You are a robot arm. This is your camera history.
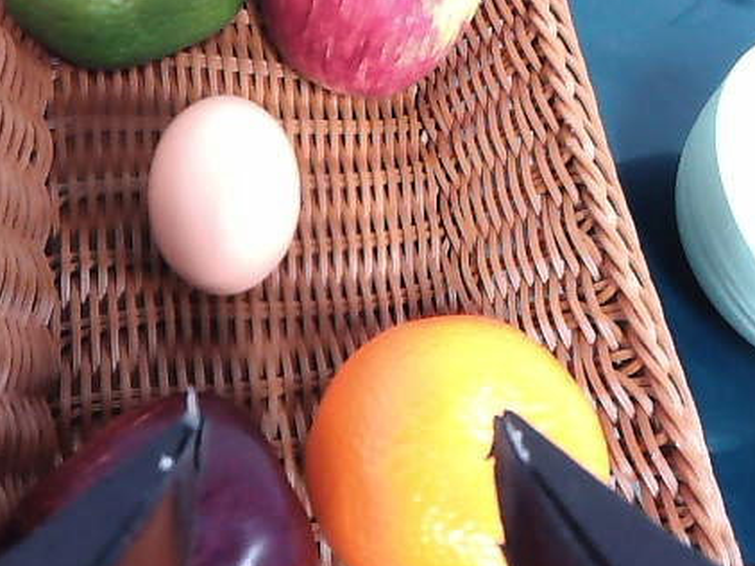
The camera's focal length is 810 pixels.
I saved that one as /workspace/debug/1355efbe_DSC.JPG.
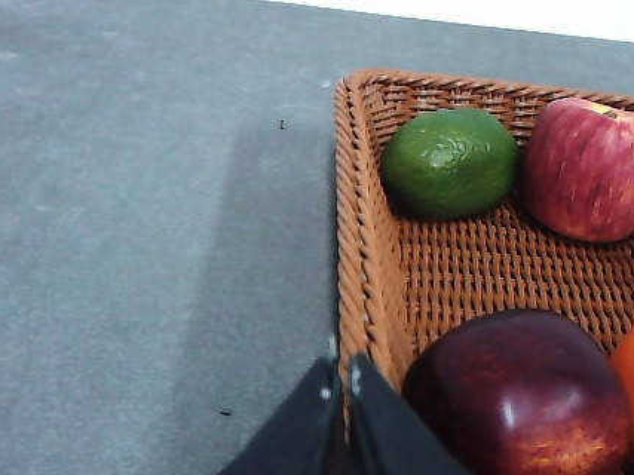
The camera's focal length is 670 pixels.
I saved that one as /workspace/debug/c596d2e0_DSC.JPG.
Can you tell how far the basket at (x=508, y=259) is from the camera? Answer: about 34.4 centimetres
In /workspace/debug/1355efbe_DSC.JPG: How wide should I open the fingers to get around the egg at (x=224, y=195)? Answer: about 4.3 centimetres
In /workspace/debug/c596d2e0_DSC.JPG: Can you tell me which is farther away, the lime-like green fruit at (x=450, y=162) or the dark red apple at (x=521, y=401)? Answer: the lime-like green fruit
